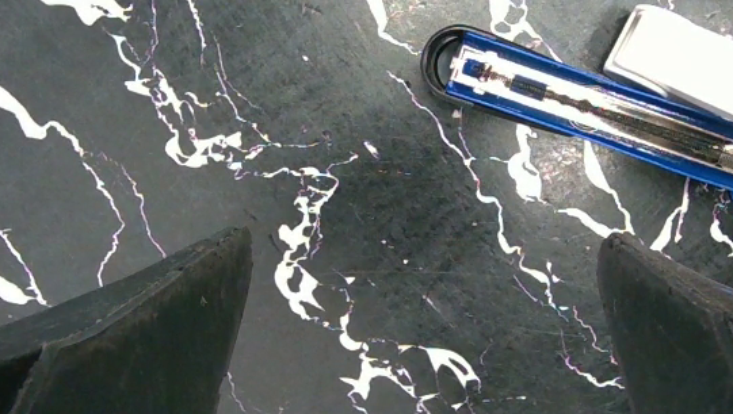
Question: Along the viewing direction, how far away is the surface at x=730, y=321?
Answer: 3.2 in

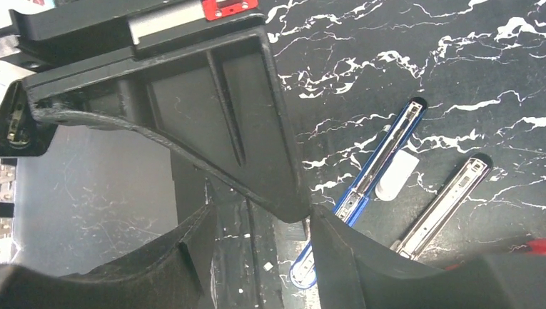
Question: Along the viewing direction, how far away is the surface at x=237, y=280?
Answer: 17.4 in

